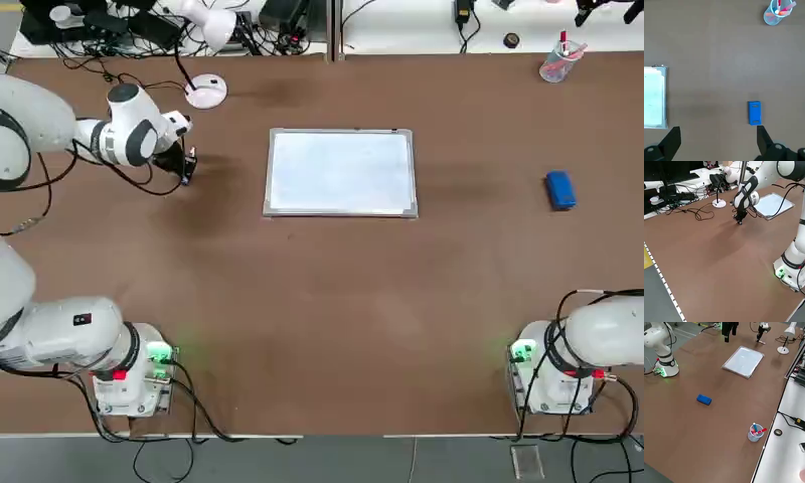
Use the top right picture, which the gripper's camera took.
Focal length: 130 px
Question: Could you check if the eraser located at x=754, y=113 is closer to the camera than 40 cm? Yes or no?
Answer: No

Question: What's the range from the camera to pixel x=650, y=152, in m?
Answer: About 0.094 m

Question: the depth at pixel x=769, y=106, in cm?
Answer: About 62.6 cm

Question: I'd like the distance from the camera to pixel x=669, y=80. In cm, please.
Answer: About 62.6 cm

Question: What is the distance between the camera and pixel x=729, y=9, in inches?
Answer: About 24.1 in

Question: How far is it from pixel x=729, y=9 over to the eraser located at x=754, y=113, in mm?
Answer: About 499 mm

